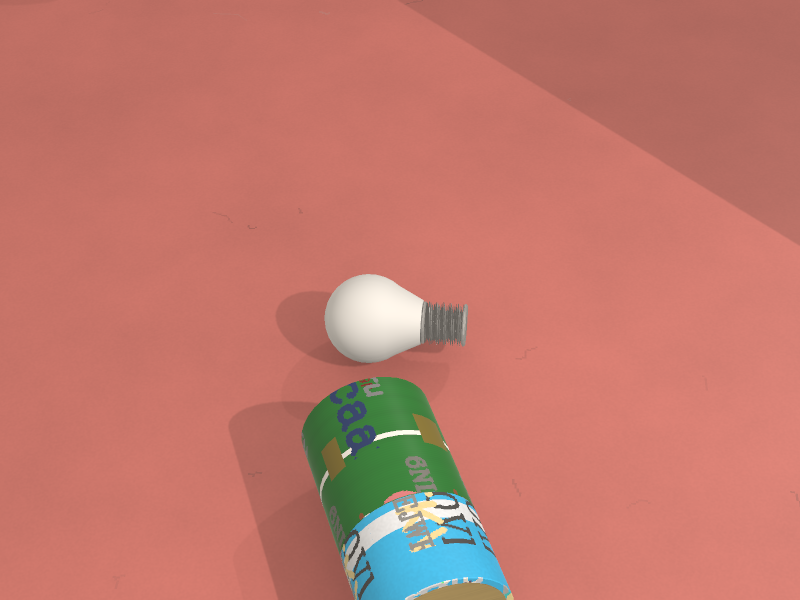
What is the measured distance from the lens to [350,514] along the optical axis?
12.17 inches

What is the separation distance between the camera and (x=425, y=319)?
1.209 ft

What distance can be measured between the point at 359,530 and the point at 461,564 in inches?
1.02

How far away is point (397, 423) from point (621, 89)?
195 millimetres

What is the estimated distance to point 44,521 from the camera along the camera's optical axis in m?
0.342

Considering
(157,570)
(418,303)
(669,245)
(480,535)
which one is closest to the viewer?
(480,535)

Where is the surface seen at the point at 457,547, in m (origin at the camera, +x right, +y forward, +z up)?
(0.012, 0.296, -0.053)

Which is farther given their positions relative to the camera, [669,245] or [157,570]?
[669,245]

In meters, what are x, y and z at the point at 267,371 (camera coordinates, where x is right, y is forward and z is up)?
(-0.036, 0.377, -0.020)

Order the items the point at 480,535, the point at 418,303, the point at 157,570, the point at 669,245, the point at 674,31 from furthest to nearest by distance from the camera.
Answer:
1. the point at 674,31
2. the point at 669,245
3. the point at 418,303
4. the point at 157,570
5. the point at 480,535

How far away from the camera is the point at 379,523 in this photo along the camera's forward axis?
30.2 cm

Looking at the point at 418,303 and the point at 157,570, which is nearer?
the point at 157,570

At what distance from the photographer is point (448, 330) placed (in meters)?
0.370

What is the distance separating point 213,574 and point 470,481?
0.225 ft

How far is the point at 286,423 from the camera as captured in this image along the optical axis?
1.193 ft

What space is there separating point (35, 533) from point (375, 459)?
0.298ft

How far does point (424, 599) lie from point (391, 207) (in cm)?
16.4

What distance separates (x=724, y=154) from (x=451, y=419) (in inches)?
5.66

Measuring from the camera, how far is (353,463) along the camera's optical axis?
1.034ft

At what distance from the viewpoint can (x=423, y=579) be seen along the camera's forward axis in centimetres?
29.0

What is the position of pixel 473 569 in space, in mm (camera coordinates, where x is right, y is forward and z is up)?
(16, 293, -57)

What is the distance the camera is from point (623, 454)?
0.355m
